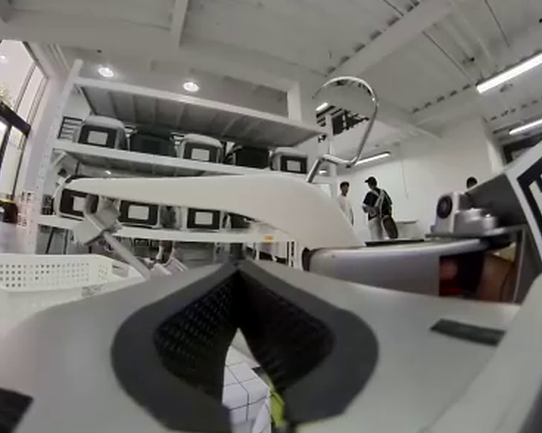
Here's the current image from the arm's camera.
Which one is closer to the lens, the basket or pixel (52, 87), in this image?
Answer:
the basket
